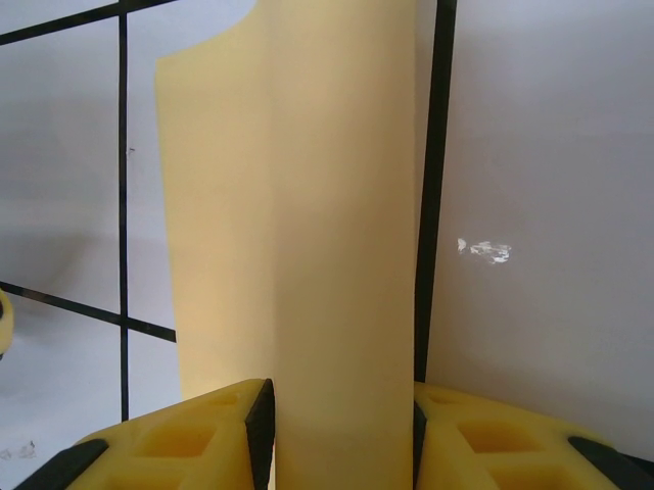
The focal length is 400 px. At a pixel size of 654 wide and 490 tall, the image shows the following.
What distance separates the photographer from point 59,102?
0.469ft

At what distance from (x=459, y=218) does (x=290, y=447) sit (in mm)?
58

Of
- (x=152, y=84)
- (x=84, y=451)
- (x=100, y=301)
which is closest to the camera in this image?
(x=84, y=451)

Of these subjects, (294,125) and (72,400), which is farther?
(72,400)

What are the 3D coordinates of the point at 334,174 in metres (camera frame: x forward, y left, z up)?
(0.072, -0.001, 0.013)

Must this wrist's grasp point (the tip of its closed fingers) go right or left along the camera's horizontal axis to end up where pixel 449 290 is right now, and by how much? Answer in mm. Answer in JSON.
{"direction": "right", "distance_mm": 23}

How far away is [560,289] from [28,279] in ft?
0.614

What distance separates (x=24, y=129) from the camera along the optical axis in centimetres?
15.5

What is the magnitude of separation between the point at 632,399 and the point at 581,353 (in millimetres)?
11

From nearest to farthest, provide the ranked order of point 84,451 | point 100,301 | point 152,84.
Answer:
1. point 84,451
2. point 152,84
3. point 100,301

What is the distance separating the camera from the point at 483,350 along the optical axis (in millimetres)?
82

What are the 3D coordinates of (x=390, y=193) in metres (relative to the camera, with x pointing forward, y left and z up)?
(0.072, -0.011, 0.010)

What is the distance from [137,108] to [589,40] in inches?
4.64

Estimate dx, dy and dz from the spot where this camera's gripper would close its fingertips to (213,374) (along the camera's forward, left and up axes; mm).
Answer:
(25, 35, -2)

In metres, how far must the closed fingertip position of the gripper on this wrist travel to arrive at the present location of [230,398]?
0.026

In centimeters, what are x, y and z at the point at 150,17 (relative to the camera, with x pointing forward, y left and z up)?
(11.8, 5.2, 6.9)

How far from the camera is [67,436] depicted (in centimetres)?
15.8

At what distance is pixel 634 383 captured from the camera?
0.231 feet

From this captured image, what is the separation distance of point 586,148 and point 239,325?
0.295 ft

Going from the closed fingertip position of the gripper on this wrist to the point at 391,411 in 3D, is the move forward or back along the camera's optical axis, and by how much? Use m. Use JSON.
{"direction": "back", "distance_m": 0.018}

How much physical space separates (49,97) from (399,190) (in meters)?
0.143

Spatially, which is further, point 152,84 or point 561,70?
point 152,84

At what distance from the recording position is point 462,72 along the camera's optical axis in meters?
0.080

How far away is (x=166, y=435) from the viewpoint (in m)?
0.069

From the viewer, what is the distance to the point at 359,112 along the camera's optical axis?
7.0 cm

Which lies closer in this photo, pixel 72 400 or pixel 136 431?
pixel 136 431

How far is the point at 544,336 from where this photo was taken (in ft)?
0.251
